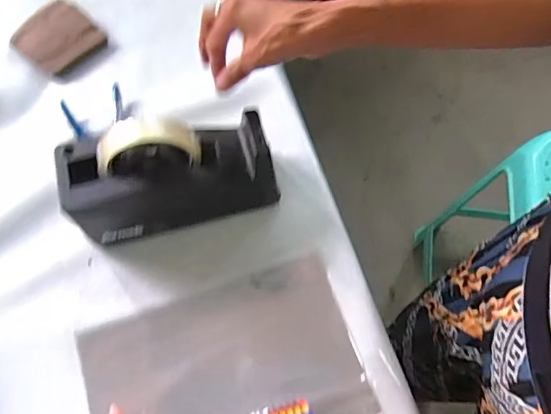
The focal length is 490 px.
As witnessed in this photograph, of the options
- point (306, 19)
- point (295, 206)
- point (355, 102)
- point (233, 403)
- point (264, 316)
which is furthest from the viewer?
point (355, 102)

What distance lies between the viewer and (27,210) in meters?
0.54

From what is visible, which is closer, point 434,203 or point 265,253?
point 265,253

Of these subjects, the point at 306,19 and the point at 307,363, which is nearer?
the point at 306,19

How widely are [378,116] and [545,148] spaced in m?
0.79

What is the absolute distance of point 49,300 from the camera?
499 millimetres

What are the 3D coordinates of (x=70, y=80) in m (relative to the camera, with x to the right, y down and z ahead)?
(-0.251, -0.154, 0.615)

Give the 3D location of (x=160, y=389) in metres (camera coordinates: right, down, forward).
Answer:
(-0.109, 0.173, 0.456)

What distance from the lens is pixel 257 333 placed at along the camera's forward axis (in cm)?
47.9

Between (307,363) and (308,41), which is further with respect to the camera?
(307,363)

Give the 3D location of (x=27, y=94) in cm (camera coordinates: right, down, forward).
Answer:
(-30.2, -13.5, 61.0)

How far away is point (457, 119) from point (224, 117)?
49.50 inches

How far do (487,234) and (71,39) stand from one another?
1299 millimetres

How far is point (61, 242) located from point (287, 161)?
260 mm

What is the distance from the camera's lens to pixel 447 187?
172.7 centimetres

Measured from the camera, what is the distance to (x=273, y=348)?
47.2 cm

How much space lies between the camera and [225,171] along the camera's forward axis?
1.572 ft

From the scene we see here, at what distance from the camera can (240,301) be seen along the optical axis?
0.49 metres

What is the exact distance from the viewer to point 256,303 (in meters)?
0.49

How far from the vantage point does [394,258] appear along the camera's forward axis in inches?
68.23

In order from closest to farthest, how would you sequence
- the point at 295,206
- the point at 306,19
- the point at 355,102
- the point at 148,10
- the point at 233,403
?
1. the point at 306,19
2. the point at 233,403
3. the point at 295,206
4. the point at 148,10
5. the point at 355,102

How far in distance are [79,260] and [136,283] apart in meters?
0.07

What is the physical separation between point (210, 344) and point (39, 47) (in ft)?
1.42
